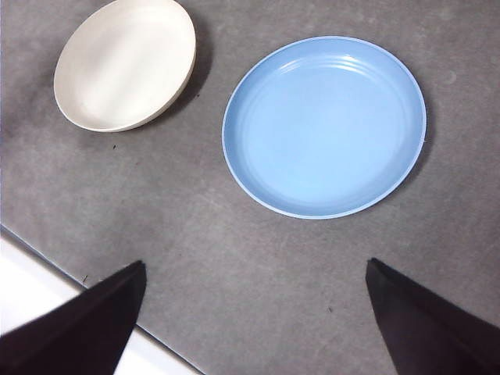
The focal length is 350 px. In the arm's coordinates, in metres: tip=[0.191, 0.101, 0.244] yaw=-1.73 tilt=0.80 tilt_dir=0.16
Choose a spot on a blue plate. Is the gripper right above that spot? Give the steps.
Blue plate: at (326, 126)
Going straight down, the gripper lands at: (327, 307)
Gap right in the picture ≈ 0.011 m
Gap up in the picture ≈ 0.179 m
Picture right, in the arm's axes = (cos(yaw), sin(yaw)) = (cos(-1.73), sin(-1.73)) = (-0.159, -0.987)
Picture up, in the arm's axes = (-sin(yaw), cos(yaw)) = (0.987, -0.159)
Move = gap right × picture right + gap up × picture up = 0.011 × (-0.159, -0.987) + 0.179 × (0.987, -0.159) = (0.175, -0.039) m
Target = tip + move = (0.191, 0.101) + (0.175, -0.039) = (0.366, 0.062) m
Distance to move = √(0.175² + (-0.039)²) = 0.179 m
Lined up (within 0.02 m)? 0.179 ≥ 0.02, so no
